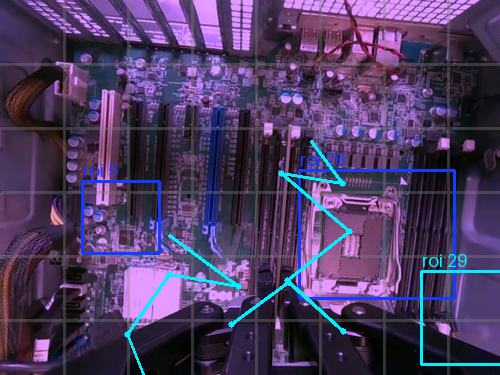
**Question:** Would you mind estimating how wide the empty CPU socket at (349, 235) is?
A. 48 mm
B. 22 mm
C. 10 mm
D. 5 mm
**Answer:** A

